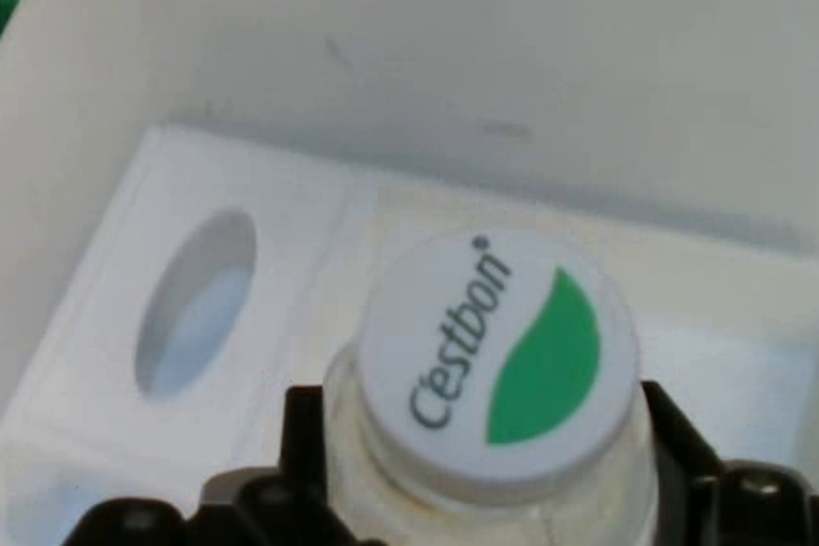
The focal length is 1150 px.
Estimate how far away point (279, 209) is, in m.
0.477
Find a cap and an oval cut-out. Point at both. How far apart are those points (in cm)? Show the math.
Cap: pixel (501, 361), depth ~ 14.6 cm
Oval cut-out: pixel (197, 302), depth ~ 54.5 cm
Gap across the image ~ 6.2 cm
Depth gap = 54.5 - 14.6 = 39.9 cm
Straight-line distance = sqrt(gap across the image**2 + depth gap**2) = sqrt(6.2**2 + 39.9**2) = 40.4 cm
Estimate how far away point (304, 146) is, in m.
0.584
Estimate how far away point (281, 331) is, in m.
0.450
